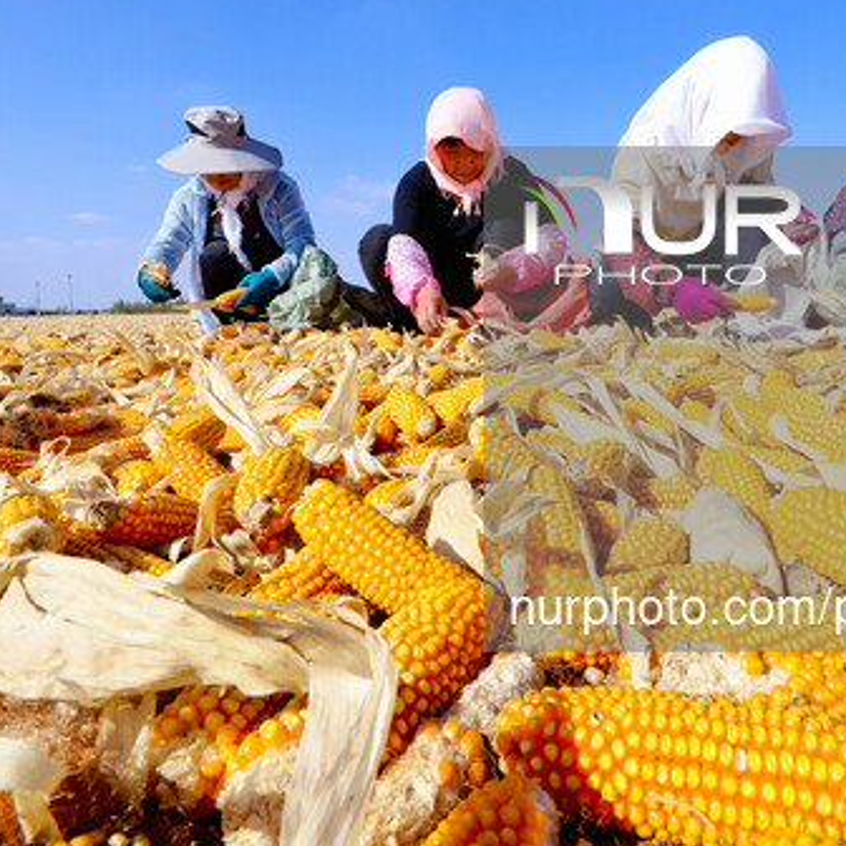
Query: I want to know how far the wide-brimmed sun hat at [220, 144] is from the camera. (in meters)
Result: Its depth is about 2.99 metres.
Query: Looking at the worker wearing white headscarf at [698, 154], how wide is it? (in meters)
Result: Maybe 0.52 metres.
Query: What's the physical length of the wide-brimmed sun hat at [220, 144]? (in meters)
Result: It comes to about 0.42 metres.
